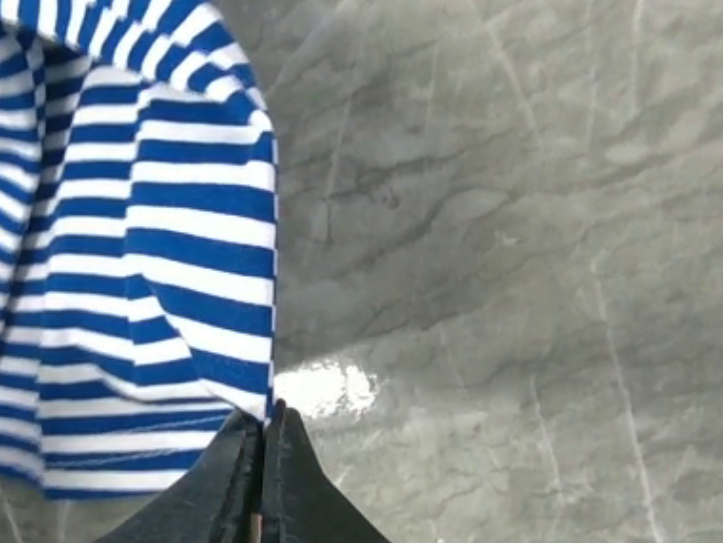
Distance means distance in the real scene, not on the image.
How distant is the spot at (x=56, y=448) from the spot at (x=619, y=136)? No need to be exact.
Best guess: 7 inches.
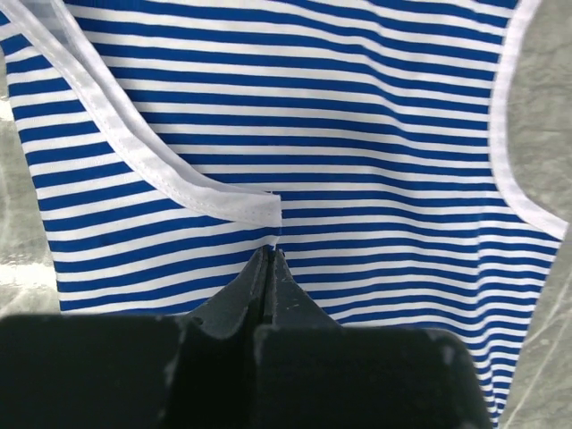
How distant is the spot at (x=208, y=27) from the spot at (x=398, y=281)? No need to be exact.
Best guess: 7 inches.
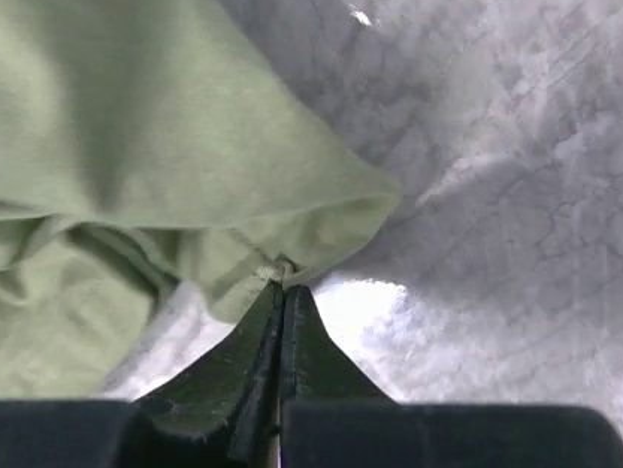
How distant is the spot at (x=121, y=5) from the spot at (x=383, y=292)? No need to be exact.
Best guess: 4 inches.
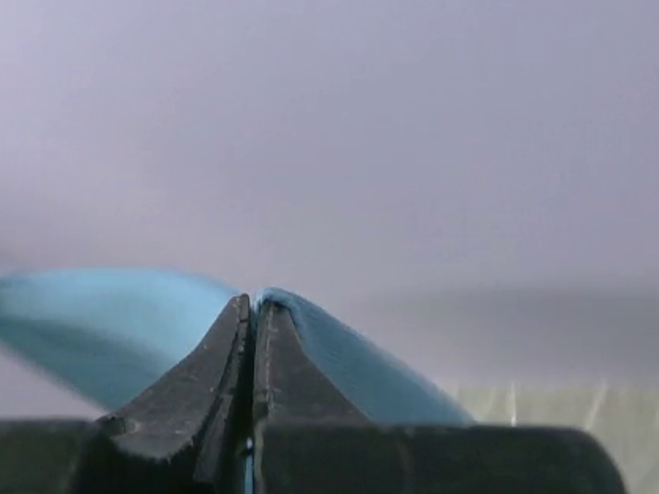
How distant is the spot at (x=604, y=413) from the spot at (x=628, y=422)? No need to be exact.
Best guess: 1 inch.
